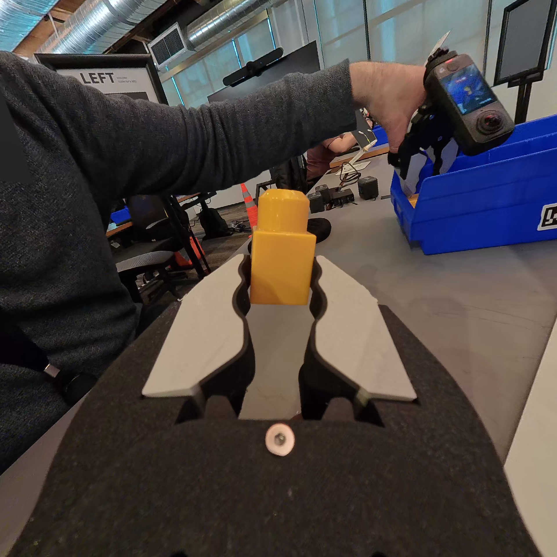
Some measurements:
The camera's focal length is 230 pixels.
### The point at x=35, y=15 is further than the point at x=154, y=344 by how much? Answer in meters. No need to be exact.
2.4 m.

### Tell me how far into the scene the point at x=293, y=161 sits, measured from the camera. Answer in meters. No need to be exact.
2.1 m.

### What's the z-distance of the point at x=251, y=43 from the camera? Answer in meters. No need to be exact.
4.1 m.

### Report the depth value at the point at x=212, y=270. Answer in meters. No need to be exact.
2.5 m.

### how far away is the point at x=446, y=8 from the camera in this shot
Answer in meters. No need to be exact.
3.3 m.

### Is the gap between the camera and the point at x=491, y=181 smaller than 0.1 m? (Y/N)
N.

